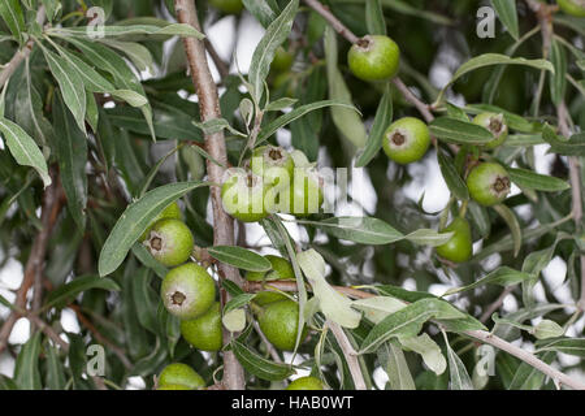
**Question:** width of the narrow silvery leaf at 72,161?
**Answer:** 0.016 m

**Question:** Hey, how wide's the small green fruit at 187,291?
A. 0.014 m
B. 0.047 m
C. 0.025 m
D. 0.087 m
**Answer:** C

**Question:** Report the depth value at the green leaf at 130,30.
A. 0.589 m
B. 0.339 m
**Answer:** A

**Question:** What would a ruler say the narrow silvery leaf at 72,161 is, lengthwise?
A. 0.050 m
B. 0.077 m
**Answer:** B

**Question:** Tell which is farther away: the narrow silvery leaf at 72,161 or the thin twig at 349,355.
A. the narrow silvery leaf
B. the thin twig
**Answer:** A

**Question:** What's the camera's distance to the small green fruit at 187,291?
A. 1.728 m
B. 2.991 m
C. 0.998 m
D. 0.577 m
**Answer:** D

